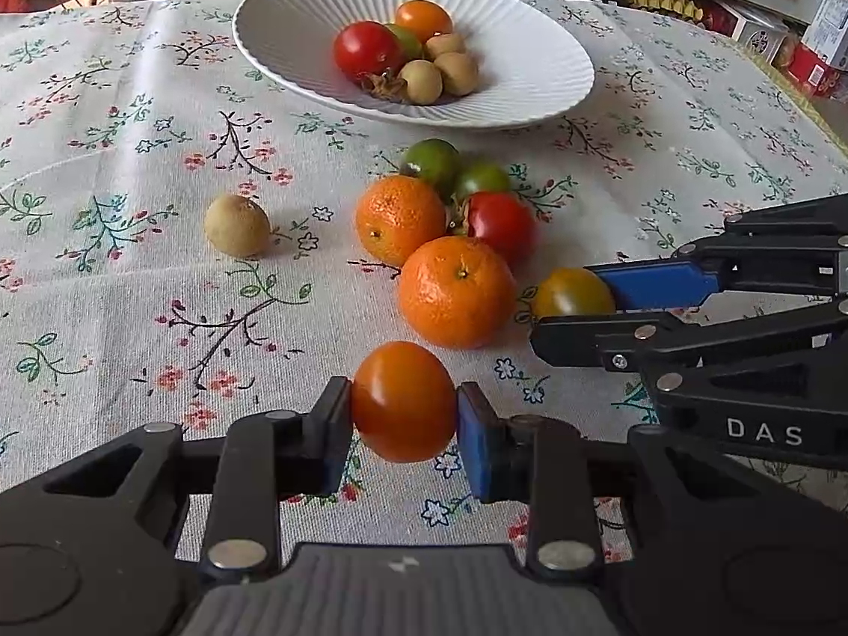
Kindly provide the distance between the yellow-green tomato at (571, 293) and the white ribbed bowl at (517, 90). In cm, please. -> 16 centimetres
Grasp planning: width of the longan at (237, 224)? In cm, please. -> 3 centimetres
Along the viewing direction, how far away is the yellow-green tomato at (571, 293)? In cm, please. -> 19 centimetres
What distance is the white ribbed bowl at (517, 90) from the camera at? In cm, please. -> 30 centimetres
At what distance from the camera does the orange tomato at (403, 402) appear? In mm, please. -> 136 millimetres
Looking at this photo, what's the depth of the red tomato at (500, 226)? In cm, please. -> 21 centimetres
